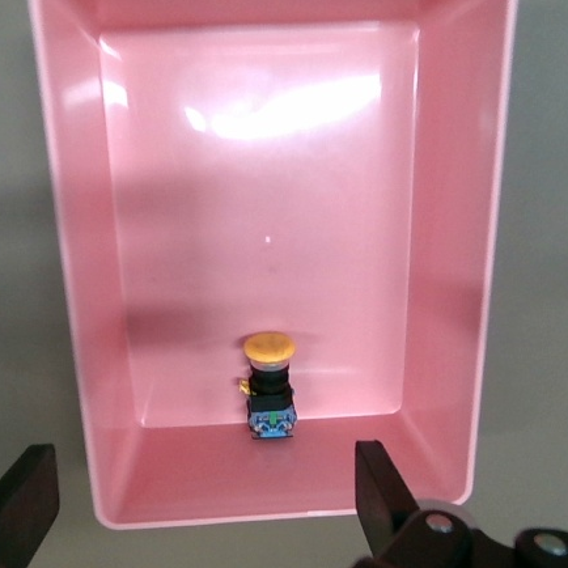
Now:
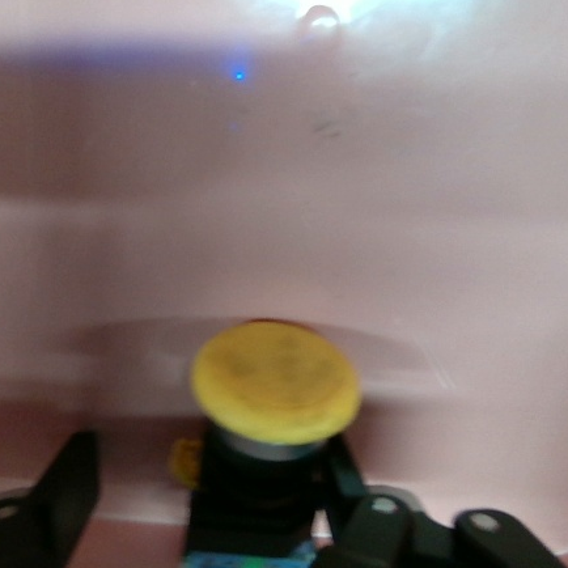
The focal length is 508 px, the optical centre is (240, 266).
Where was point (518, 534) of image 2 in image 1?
on the gripper
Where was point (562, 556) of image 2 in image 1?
[394, 413]
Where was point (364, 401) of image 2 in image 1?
[302, 360]
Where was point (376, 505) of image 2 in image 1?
on the gripper
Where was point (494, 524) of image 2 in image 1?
on the gripper
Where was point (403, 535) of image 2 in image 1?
on the gripper
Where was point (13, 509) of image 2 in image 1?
on the gripper
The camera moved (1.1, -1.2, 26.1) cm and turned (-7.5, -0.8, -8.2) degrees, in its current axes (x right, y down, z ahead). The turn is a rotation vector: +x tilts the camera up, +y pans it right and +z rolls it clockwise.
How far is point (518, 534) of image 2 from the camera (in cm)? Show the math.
Match in image 1: it moves with the camera, so can't triangulate
Depth ≈ 9.9 cm
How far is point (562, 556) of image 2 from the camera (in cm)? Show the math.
Match in image 1: (394, 413)
Lens distortion: small
Corrected for the turn = (394, 413) rotated by (7.5, 0.8, 8.2) degrees = (380, 364)
Shift in y = 364 − 556 = -192 px
Pixels from centre = 364 − 266 = 98 px
Depth = (focal length × move down − pixels from centre × move ahead) ÷ shift = (508 × (-1.2) − 98 × 26.1) ÷ (-192) = (-609.6 − 2557.8) ÷ (-192) = -3167.4 ÷ (-192) = 16.5 cm
